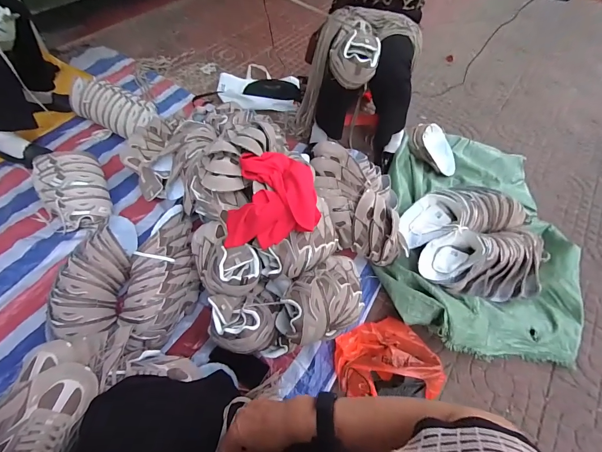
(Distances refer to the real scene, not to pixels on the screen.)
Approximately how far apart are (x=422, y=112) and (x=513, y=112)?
50.5 cm

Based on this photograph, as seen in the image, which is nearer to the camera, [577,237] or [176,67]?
[577,237]

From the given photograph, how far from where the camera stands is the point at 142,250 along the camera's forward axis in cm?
85.6

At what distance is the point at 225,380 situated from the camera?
80.9 cm

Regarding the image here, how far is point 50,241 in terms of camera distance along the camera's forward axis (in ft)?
3.205

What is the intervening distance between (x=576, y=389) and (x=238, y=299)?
3.264 ft

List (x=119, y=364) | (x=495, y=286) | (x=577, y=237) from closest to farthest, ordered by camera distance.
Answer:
(x=119, y=364), (x=495, y=286), (x=577, y=237)

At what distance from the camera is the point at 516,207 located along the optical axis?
1107 millimetres

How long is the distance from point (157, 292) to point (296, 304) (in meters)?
0.379

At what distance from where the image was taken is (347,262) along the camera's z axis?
87.4 cm

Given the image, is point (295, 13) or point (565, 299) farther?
point (295, 13)

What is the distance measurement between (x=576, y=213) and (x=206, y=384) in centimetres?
154.4

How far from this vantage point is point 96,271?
0.786 m

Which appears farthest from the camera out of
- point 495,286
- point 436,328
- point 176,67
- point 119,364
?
point 176,67

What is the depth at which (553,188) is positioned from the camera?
1.435 metres

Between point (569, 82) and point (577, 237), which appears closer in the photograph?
point (577, 237)

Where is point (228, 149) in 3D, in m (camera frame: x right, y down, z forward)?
(-0.190, -0.197, 0.800)

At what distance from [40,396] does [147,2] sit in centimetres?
211.7

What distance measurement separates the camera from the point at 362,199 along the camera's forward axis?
36.91 inches

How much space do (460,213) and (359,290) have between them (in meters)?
0.538

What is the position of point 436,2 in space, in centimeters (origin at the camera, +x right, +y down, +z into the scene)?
(89.6, -149.7, 218.4)

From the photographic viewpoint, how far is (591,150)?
1.591m

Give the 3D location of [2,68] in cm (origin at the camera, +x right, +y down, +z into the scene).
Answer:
(-96.3, -50.7, 95.4)
